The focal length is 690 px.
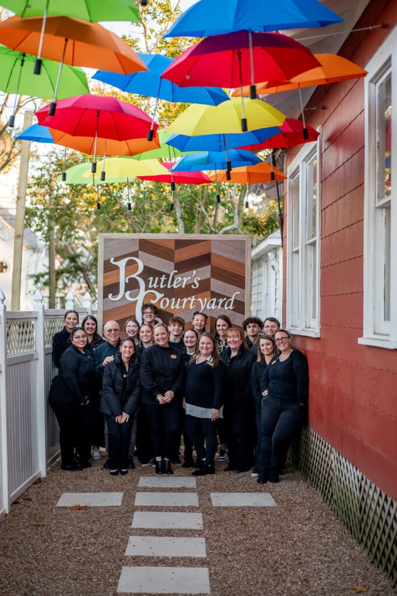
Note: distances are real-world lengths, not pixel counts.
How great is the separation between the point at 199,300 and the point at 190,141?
136 inches

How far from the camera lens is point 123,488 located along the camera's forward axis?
23.7ft

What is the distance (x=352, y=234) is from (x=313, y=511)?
2553 millimetres

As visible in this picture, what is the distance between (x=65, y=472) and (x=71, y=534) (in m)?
2.55

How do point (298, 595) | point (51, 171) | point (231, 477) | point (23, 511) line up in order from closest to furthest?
1. point (298, 595)
2. point (23, 511)
3. point (231, 477)
4. point (51, 171)

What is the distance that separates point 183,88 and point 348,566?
175 inches

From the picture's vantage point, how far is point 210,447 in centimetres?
793

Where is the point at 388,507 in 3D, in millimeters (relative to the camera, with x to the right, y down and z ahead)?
(1254, 1382, 4520)

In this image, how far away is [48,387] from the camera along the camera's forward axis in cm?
832

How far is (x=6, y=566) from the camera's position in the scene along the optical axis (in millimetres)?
4805

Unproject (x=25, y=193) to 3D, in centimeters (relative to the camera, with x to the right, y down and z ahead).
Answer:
(-434, -262, 1716)

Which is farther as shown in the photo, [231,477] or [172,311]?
[172,311]

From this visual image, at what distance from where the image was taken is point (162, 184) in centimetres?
2098

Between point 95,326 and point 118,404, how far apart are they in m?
1.53

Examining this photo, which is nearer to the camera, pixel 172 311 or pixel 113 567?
pixel 113 567

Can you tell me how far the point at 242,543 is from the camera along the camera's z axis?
5.34 metres

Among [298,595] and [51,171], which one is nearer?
[298,595]

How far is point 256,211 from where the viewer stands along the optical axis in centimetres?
2700

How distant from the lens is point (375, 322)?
16.7 ft

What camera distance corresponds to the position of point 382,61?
4.85 m

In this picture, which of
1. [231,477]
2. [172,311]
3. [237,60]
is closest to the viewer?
[237,60]

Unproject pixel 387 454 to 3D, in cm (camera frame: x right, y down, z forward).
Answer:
(127, 105, 459)

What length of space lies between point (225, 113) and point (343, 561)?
13.1 feet
